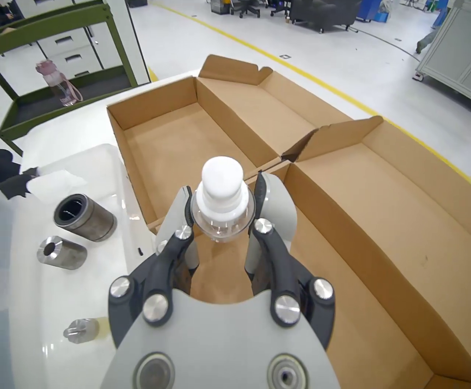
Considering only the bottle near 67,93 and the silver cylinder near 98,220, is the silver cylinder near 98,220 in the background or the foreground? -> the foreground
To focus on the silver cylinder near 98,220 instead of the bottle near 67,93, should a photographer set the lens nearer or farther? -> nearer
If this photo were cut into a left photo and a right photo, which one, right or left, would the bottle near 67,93 mostly fit into? -> left
